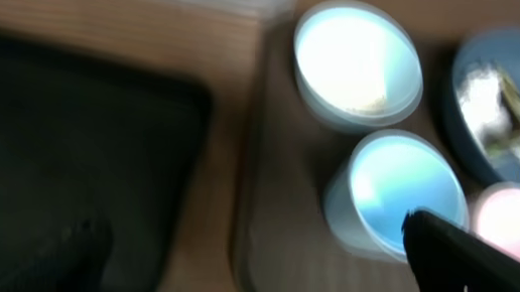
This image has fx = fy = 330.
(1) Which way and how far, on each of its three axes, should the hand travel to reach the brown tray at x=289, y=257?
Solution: You'd move 2.6 cm right, 14.5 cm down and 11.0 cm forward.
